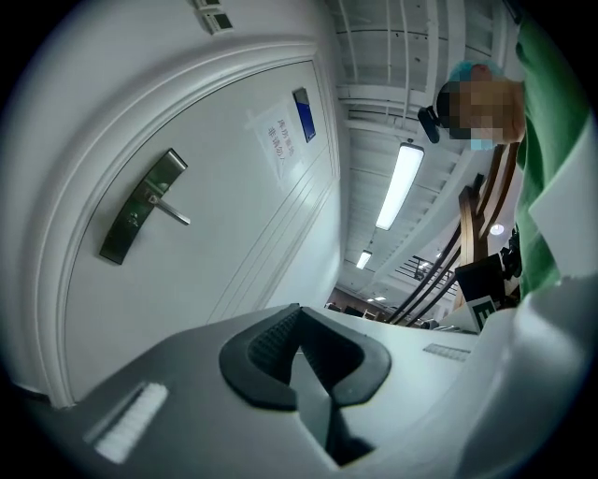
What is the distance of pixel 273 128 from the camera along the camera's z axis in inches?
21.28

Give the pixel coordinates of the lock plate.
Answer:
[141,208]

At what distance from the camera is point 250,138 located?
478mm
